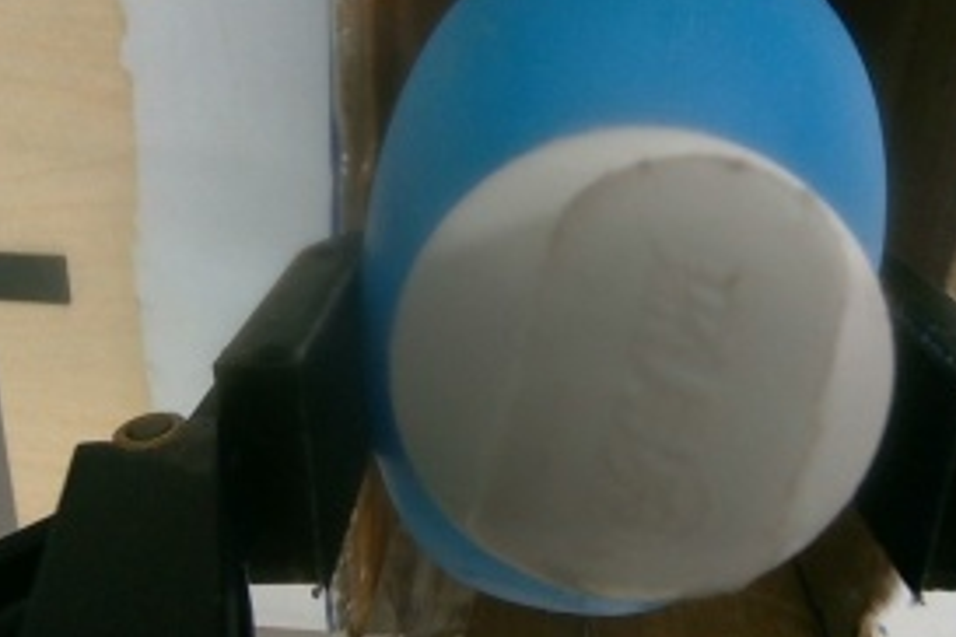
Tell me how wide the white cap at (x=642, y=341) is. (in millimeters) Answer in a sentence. The true width of the white cap at (x=642, y=341) is 44 mm.
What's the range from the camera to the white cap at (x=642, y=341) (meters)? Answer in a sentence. Measured from the camera, the white cap at (x=642, y=341) is 0.067 m away.
